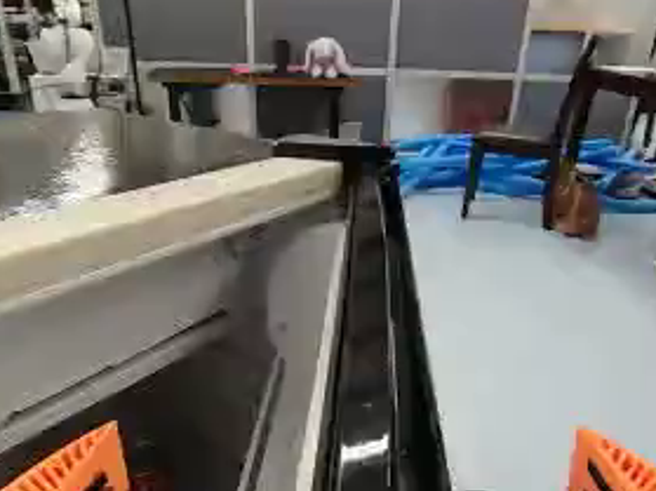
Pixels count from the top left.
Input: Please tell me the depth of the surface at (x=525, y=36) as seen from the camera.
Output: approximately 3.79m
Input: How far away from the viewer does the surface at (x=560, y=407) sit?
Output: approximately 1.50m
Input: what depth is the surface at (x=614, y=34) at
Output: approximately 3.88m
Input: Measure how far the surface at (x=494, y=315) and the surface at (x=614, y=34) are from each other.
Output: approximately 2.80m
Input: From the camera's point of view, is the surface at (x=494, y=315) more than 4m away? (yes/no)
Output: no
